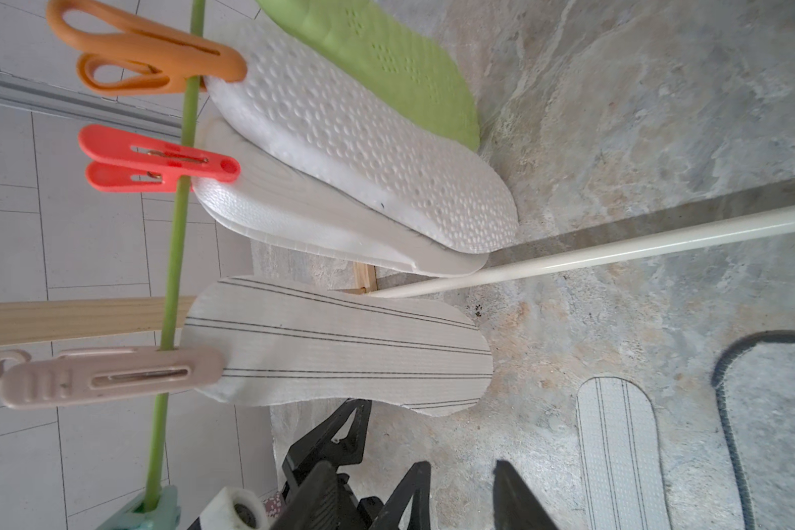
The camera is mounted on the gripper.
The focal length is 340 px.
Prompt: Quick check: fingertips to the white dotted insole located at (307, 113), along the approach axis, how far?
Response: About 0.103 meters.

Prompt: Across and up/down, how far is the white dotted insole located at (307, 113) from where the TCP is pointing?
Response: 0.046 meters left, then 0.083 meters up.

